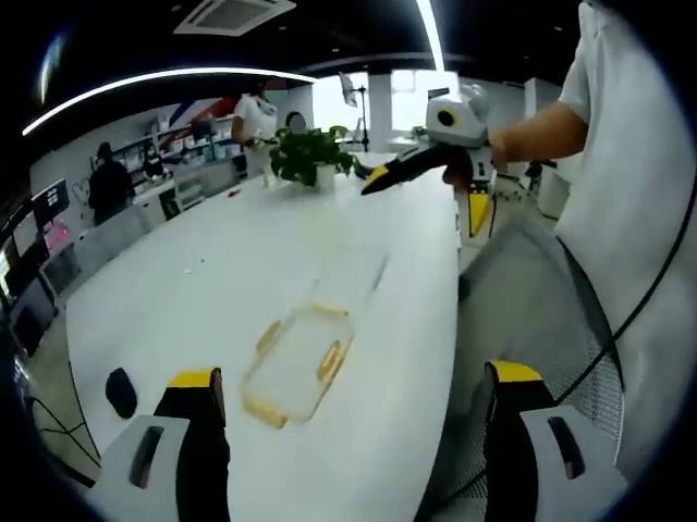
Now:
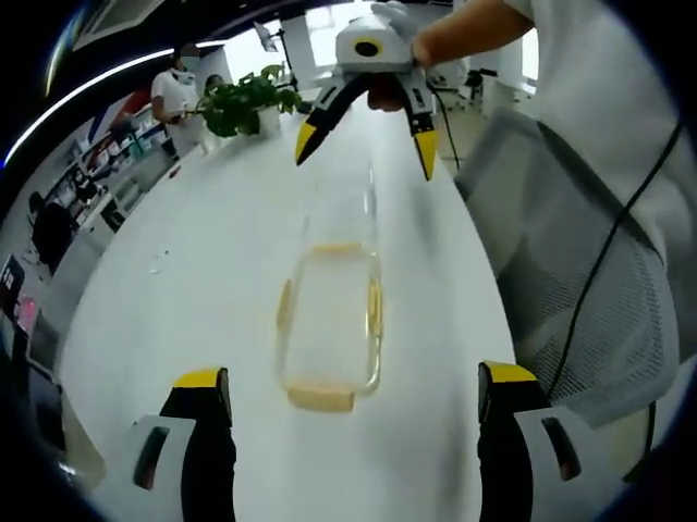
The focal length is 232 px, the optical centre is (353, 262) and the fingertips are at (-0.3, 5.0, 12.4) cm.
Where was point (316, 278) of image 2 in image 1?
[302, 327]
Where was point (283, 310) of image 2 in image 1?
[265, 340]
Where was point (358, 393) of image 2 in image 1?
[293, 419]
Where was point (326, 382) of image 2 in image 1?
[273, 403]
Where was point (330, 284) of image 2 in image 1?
[310, 335]
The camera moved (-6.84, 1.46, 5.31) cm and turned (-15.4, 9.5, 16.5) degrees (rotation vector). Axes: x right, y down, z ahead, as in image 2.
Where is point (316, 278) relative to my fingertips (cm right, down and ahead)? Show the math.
Same point in image 1: (302, 327)
Lens distortion: small
Without the rotation = (302, 327) rotated by (15.4, -9.5, -16.5) degrees = (276, 282)
Disparity in x = 276 - 316 = -40 px
Pixels from centre = 276 - 353 = -77 px
Depth = (focal length * move right - pixels from centre * move ahead) / disparity = (232 * (-6.84) - (-77) * 5.31) / (-40) = (-1586.88 - (-408.87)) / (-40) = -1178.01 / (-40) = 29.5 cm
Right of the camera = (x - centre x) * depth / focal length = (316 - 353) * 29.5 / 232 = -4.7 cm
Down from the camera = (y - centre y) * depth / focal length = (278 - 262) * 29.5 / 232 = 2.0 cm
From the fingertips = (right, down, depth) - fingertips = (-4.7, 2.0, 29.5) - (-0.3, 5.0, 12.4) = (-4.4, -3.0, 17.1) cm
Between the fingers? no
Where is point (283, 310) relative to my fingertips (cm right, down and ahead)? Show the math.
Same point in image 1: (265, 340)
Lens distortion: too large to triangulate
Depth: about 24.3 cm
Right of the camera: about -7.7 cm
Down from the camera: about 5.3 cm
From the fingertips = (right, down, depth) - fingertips = (-7.7, 5.3, 24.3) - (-0.3, 5.0, 12.4) = (-7.4, 0.3, 11.9) cm
Between the fingers? no
